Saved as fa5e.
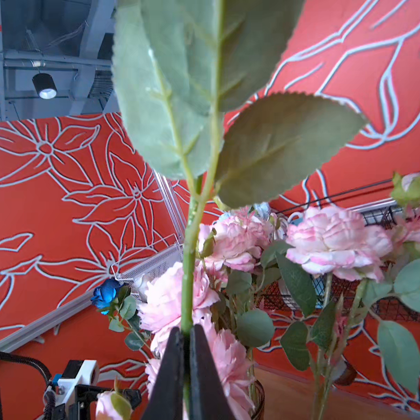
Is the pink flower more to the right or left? right
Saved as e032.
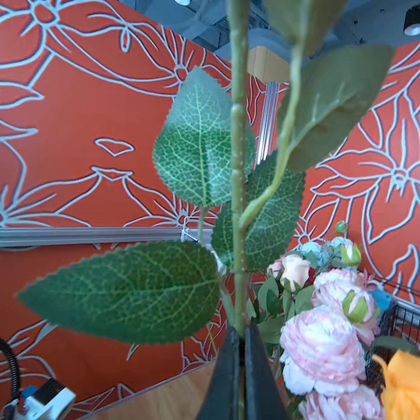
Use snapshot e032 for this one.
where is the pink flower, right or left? right
